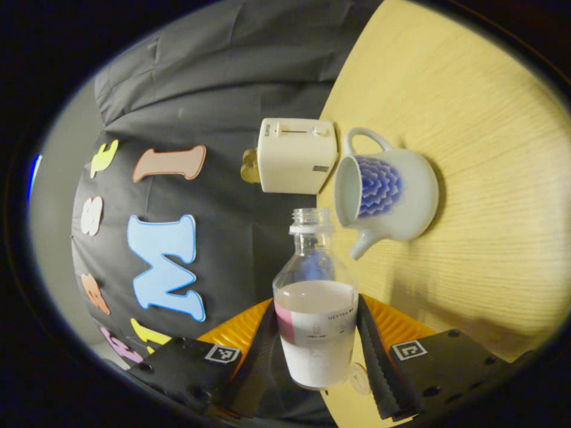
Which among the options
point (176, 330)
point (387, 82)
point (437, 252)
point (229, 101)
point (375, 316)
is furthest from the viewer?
point (229, 101)

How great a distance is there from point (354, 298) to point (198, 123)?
788mm

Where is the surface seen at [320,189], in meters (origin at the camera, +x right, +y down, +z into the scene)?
(0.090, -0.073, 0.480)

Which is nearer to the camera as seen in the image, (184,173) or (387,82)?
(387,82)

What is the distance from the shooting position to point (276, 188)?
0.467m

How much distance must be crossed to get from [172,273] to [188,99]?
0.755m

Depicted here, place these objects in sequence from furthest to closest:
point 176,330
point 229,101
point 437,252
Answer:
point 229,101
point 176,330
point 437,252

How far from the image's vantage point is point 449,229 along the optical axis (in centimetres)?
10.3

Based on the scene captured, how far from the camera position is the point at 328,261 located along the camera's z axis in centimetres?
11.4

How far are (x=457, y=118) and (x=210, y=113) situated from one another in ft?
2.510

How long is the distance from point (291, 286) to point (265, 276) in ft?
1.409

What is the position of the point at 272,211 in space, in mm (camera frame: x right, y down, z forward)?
(-38, -9, 549)

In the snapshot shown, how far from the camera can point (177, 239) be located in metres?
0.515

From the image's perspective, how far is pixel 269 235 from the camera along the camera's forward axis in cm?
53.3

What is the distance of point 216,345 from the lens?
69 millimetres

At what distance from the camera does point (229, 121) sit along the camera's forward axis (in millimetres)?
611

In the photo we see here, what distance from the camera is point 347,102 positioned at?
0.985ft

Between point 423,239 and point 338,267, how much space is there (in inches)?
3.61

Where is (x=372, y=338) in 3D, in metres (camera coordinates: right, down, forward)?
(0.043, 0.076, 0.072)

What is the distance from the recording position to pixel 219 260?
1.671 ft

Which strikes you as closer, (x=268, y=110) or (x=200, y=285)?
(x=200, y=285)

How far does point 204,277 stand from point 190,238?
5.40 inches

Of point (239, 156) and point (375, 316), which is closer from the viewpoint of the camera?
point (375, 316)
